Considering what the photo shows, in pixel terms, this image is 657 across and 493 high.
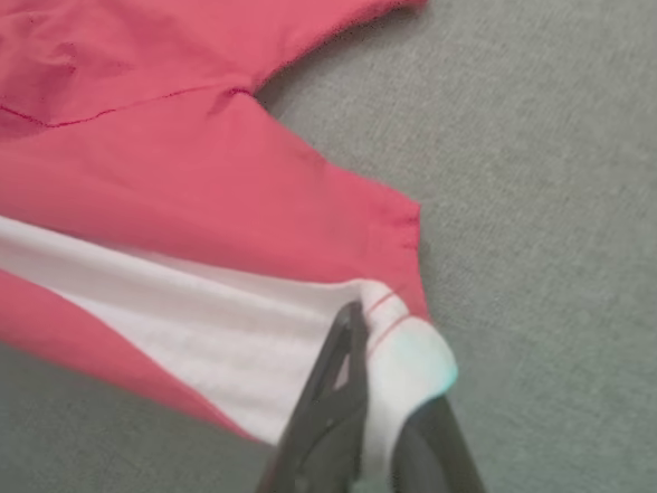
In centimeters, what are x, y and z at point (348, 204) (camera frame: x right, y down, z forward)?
(0.8, -1.6, 21.3)

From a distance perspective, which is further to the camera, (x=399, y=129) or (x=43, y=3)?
(x=43, y=3)

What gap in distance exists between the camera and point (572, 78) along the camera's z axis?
0.23 m

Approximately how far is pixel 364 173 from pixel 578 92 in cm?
9.6

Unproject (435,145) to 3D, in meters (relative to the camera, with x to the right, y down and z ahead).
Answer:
(0.045, -0.042, 0.231)

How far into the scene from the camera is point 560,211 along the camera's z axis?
205 mm

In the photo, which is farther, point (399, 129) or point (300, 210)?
point (399, 129)

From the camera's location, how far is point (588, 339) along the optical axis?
0.603 ft

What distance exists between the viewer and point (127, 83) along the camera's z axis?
0.28 metres

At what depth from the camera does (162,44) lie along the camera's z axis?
0.939ft

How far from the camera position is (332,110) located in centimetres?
25.2

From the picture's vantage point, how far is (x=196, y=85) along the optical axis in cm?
26.4

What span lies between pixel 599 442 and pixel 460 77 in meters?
0.16

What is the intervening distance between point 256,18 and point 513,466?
23.4cm

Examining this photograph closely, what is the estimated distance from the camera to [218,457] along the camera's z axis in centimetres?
20.7

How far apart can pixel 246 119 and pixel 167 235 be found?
10.0cm

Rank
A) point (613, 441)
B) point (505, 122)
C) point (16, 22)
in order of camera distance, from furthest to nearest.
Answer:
point (16, 22) > point (505, 122) > point (613, 441)

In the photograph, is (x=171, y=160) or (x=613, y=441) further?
(x=171, y=160)

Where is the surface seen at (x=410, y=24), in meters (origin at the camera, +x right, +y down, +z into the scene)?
(0.039, -0.106, 0.265)

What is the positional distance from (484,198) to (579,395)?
82mm

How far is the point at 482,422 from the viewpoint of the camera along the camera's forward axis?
183 mm

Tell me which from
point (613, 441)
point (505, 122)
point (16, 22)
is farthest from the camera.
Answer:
point (16, 22)

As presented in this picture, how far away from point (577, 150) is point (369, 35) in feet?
0.37
